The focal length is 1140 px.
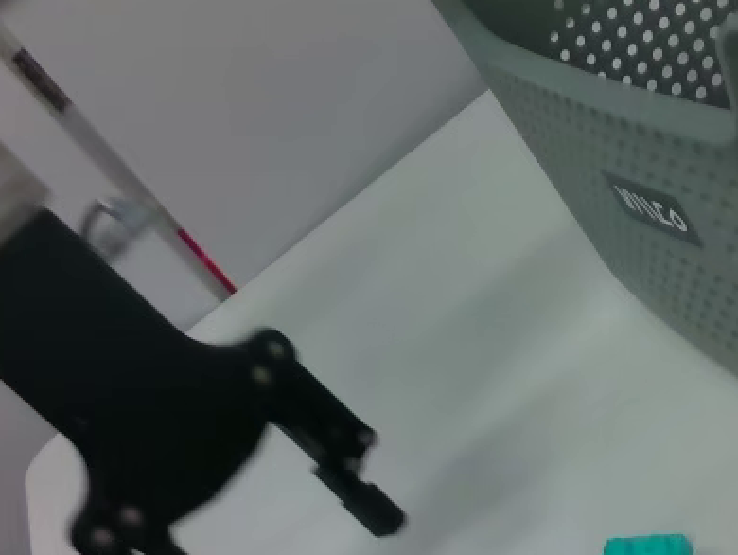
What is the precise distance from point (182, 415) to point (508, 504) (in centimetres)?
16.2

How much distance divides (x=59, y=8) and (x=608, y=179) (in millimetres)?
465

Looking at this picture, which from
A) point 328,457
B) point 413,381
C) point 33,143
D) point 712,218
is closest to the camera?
point 712,218

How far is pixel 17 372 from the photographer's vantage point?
36.0cm

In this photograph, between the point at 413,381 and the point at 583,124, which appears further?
the point at 413,381

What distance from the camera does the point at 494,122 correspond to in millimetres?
778

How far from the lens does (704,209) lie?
0.334m

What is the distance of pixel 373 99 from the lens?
82.7 centimetres

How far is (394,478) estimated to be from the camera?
1.760ft

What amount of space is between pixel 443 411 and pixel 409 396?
34mm

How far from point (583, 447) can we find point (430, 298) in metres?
0.195

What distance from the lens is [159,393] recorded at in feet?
1.214

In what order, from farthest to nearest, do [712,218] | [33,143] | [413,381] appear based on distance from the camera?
[33,143]
[413,381]
[712,218]

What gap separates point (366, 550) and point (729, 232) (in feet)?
0.814

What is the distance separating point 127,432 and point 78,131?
18.01 inches

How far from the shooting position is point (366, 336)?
25.98 inches

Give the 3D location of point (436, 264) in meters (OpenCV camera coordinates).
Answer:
(0.039, -0.008, 0.674)

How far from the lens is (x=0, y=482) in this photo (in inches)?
34.35

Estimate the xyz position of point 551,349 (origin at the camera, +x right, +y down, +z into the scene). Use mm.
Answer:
(86, 34, 536)

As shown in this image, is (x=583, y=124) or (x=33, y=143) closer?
(x=583, y=124)

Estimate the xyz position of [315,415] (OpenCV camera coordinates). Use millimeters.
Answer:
(-19, 48, 396)

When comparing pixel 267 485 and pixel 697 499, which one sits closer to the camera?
pixel 697 499

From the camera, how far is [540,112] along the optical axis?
41.6cm
